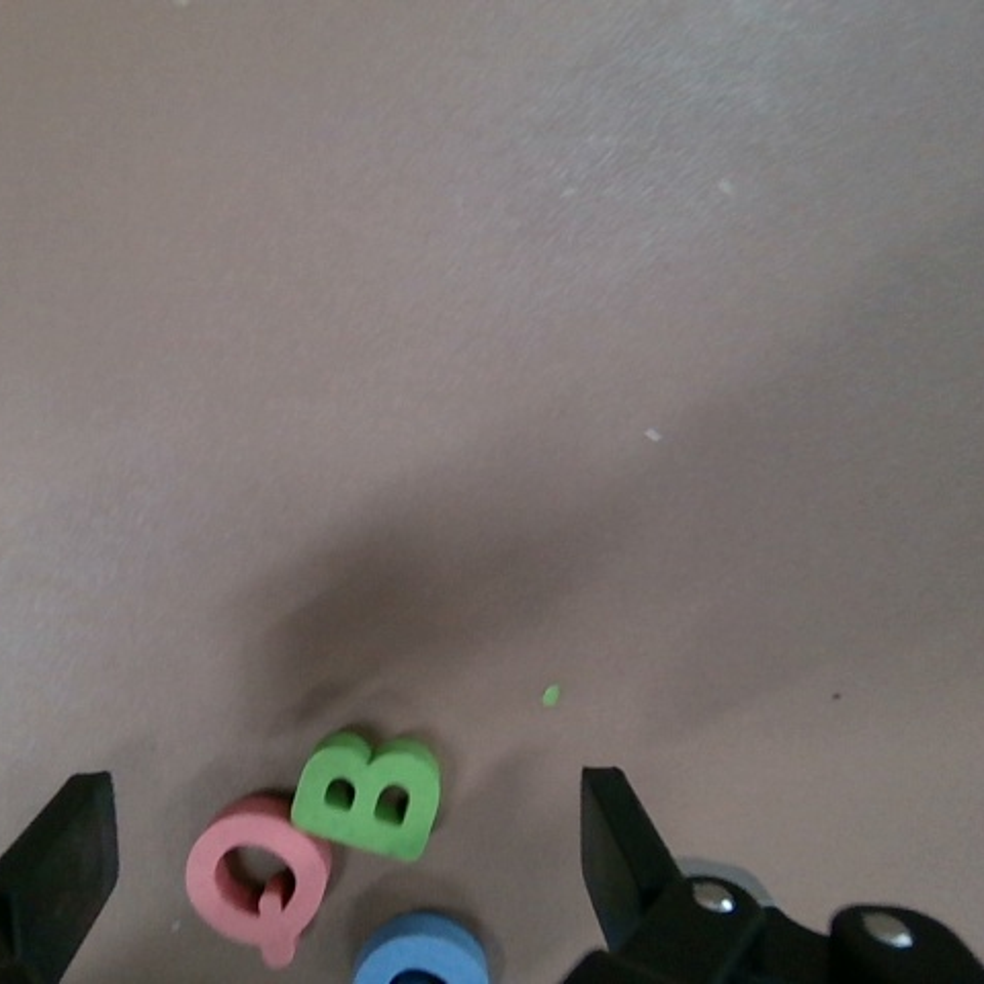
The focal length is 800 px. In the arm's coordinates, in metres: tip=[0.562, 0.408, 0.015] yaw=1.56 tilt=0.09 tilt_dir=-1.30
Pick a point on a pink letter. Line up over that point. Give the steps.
Pink letter: at (269, 917)
Spot straight below the gripper: (355, 756)
Offset right in the image ≈ -0.022 m
Offset up in the image ≈ -0.040 m
Image right, in the arm's axes = (cos(yaw), sin(yaw)) = (cos(1.56), sin(1.56)) = (0.011, 1.000)
Image up, in the arm's axes = (-sin(yaw), cos(yaw)) = (-1.000, 0.011)
Move = offset right · image right + offset up · image up = -0.022 · (0.011, 1.000) + (-0.040) · (-1.000, 0.011) = (0.040, -0.022) m
New position = tip + move = (0.562, 0.408) + (0.040, -0.022) = (0.602, 0.386) m
Distance to move = √(0.040² + (-0.022)²) = 0.046 m
Lined up to begin with (within 0.02 m)? 0.046 ≥ 0.02, so no
